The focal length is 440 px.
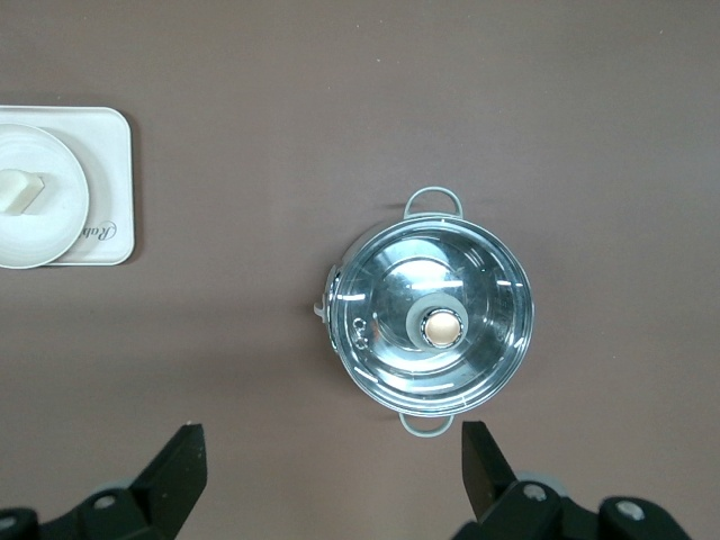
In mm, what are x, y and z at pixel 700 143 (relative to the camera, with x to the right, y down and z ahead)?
(500, -190, 638)

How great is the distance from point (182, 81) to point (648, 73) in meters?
0.670

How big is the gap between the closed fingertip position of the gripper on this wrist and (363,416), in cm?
51.7

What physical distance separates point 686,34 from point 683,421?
1.902ft

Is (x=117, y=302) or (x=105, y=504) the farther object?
(x=117, y=302)

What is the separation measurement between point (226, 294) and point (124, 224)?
0.175 meters

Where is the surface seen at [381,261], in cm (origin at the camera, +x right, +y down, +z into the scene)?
(2.6, -1.4, 59.3)

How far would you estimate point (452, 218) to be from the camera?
513 mm

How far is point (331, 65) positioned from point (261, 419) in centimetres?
52.5

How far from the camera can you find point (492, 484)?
0.114 meters

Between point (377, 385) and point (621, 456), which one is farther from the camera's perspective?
point (621, 456)

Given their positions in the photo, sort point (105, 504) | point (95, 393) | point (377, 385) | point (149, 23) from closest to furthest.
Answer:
point (105, 504), point (377, 385), point (149, 23), point (95, 393)

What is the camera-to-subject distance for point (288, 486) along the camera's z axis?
66.1 centimetres

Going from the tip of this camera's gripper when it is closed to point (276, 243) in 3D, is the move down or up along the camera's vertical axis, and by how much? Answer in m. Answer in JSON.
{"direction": "up", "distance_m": 0.101}

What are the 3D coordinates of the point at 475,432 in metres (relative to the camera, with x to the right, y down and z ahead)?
(0.036, 0.051, 0.137)

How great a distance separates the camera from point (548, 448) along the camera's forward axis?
67.0cm

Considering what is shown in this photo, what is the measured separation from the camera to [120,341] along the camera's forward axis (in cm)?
63.4

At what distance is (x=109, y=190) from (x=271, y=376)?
35.3 centimetres

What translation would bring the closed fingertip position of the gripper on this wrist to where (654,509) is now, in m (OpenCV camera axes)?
(0.075, -0.008, -0.069)

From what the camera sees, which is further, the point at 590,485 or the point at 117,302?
the point at 590,485

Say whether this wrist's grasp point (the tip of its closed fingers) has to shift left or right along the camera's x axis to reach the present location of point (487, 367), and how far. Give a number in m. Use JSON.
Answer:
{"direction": "right", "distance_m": 0.170}

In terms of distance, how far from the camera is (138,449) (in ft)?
2.127

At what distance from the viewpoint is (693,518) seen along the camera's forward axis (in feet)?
2.253

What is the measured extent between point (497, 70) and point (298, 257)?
392 millimetres

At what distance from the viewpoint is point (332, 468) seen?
2.169 ft

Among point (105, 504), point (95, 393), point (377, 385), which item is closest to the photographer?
point (105, 504)

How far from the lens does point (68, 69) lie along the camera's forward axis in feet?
1.973
